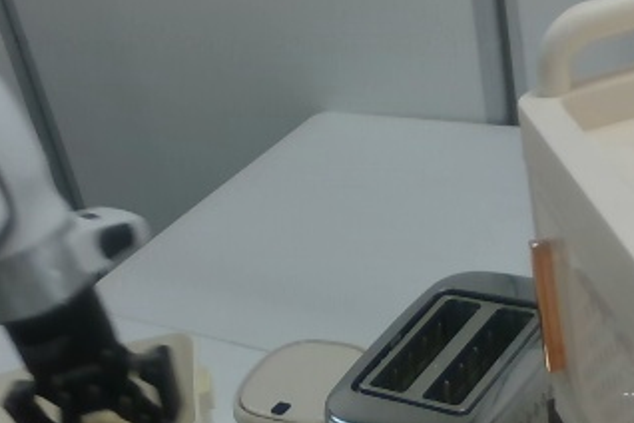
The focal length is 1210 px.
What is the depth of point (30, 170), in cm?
83.7
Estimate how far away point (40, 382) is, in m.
0.933
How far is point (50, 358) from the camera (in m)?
0.887
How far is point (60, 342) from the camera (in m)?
0.882
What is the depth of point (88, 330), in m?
0.890
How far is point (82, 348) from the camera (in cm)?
89.0
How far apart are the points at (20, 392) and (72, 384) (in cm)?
4.9
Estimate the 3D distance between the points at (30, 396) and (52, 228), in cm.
15.8
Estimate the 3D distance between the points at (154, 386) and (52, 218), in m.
0.151
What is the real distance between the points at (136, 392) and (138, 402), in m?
0.011
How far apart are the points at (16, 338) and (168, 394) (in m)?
0.121
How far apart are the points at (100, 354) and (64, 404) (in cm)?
5.8
